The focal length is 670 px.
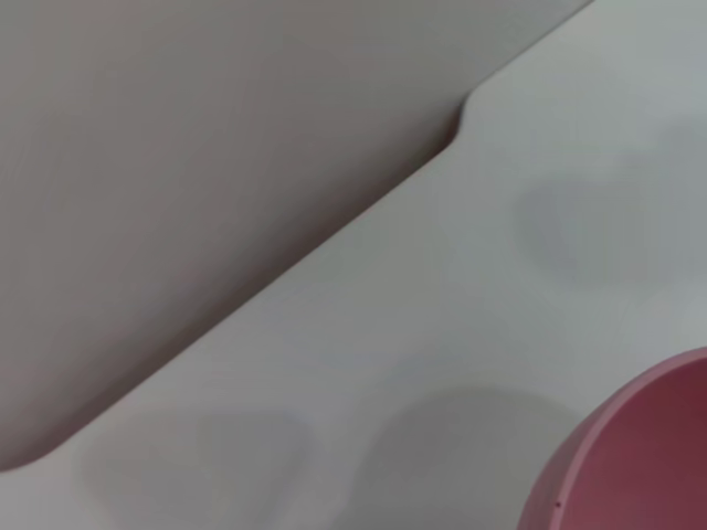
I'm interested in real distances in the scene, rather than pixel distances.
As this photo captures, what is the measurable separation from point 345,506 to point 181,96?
196 mm

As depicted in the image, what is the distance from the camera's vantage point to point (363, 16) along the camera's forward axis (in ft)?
1.12

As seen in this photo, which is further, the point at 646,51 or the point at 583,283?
the point at 646,51

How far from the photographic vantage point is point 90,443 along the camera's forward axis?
1.075 feet

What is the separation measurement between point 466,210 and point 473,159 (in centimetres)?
4.4

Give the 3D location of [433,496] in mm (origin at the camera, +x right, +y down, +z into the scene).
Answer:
(40, 106, 314)

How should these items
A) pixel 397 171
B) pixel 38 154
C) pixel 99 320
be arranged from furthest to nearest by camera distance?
1. pixel 397 171
2. pixel 99 320
3. pixel 38 154

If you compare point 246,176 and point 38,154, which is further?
point 246,176

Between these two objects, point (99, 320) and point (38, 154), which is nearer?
point (38, 154)

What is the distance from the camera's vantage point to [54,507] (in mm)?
309

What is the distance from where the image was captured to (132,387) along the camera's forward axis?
1.259ft

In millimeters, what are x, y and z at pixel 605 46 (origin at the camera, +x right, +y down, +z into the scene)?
(194, -165, 507)

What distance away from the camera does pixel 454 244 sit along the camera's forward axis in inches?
15.69

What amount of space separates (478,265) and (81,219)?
0.22 m

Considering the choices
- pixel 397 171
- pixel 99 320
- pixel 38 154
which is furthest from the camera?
pixel 397 171

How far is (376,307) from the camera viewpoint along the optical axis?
37.2cm

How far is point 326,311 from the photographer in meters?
0.37

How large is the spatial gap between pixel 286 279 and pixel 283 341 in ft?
0.13

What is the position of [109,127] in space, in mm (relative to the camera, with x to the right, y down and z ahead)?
(-93, -56, 268)

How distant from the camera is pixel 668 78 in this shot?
0.49m

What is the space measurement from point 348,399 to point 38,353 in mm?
149

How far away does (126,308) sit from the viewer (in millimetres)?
342

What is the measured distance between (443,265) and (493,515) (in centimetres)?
14.0
